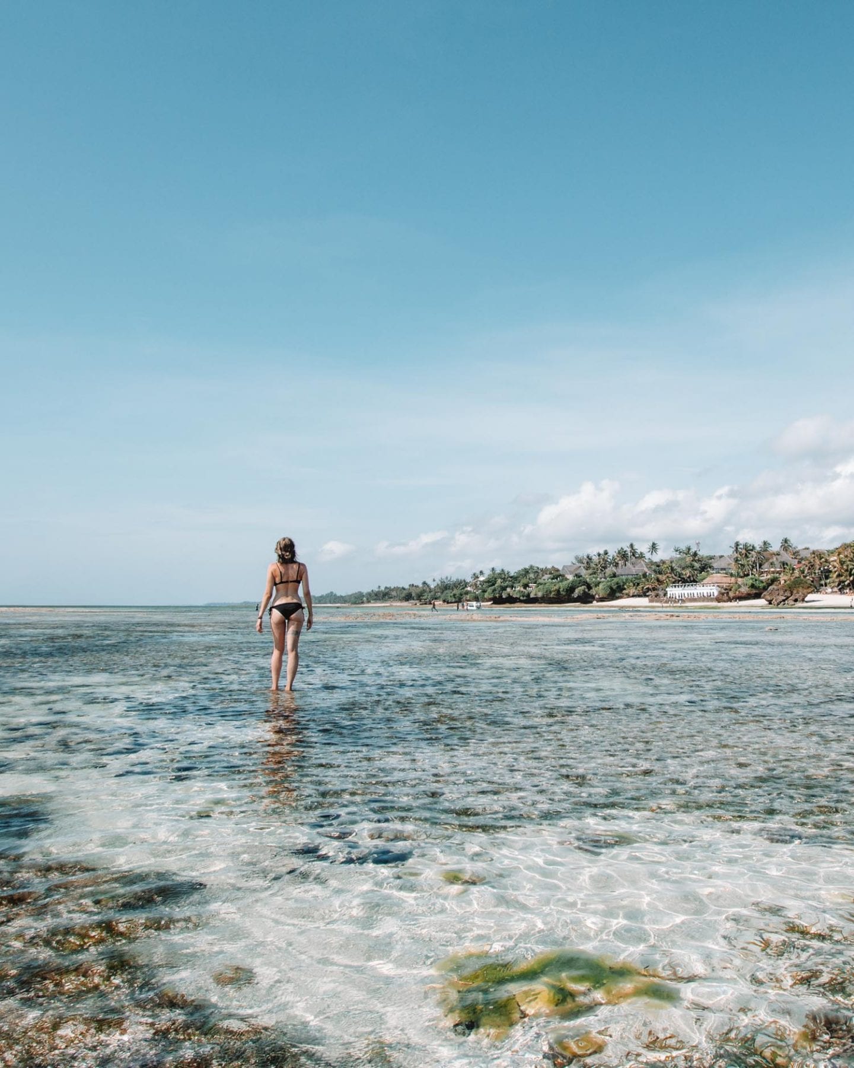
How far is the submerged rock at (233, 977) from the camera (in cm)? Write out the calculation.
Edge pixels: (212, 976), (255, 976)
Actual span ≈ 21.6 cm
Span in pixels = 255 - 212 = 43 px
Focal length ≈ 730 px
Distance = focal length × actual span / span in pixels = 730 × 21.6 / 43 = 366.7 cm
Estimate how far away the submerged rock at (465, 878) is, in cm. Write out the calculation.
Edge pixels: (441, 876), (485, 880)
Actual span ≈ 30.5 cm
Span in pixels = √((485 - 441)² + (880 - 876)²) = 44 px
Distance = focal length × actual span / span in pixels = 730 × 30.5 / 44 = 506.0 cm
